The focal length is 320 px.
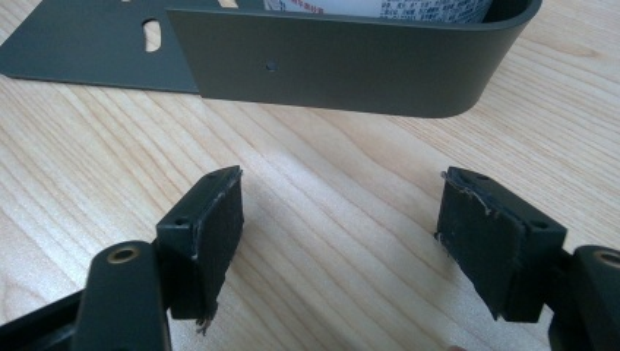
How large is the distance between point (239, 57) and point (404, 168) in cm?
7.2

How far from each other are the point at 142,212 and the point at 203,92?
0.177ft

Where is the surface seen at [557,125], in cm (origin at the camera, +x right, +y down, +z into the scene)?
(10.0, -2.0, 12.7)

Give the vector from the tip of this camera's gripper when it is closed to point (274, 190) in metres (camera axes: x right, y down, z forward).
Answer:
(-0.021, -0.001, 0.001)

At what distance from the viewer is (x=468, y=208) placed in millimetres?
76

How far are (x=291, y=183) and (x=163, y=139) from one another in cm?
5.5

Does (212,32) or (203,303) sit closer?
(203,303)

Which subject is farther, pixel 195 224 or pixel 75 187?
pixel 75 187

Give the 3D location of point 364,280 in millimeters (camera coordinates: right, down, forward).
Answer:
(17, 32, 98)

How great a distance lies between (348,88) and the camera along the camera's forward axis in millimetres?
120

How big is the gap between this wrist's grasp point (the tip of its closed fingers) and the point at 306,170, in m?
0.014

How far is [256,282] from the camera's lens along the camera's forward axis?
0.098m

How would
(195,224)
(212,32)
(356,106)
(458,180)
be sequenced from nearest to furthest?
(195,224)
(458,180)
(212,32)
(356,106)

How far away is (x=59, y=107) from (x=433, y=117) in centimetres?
15.7

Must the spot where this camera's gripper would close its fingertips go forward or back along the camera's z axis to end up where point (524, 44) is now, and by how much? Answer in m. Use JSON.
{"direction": "forward", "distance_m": 0.038}

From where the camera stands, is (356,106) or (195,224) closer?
(195,224)

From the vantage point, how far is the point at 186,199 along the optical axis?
0.228ft

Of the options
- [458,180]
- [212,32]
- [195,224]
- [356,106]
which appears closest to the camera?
[195,224]

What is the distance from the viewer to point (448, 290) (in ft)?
0.316

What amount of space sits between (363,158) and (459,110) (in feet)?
0.148

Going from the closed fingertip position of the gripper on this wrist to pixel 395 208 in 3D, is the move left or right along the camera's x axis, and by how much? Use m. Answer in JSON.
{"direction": "right", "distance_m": 0.021}

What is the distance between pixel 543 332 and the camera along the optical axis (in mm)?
87

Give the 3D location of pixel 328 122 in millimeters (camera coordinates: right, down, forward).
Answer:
(8, -21, 128)

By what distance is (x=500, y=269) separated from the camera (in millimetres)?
64

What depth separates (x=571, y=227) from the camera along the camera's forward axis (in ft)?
0.347

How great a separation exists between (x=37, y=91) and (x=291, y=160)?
0.118m

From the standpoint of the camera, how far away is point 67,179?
11.7 centimetres
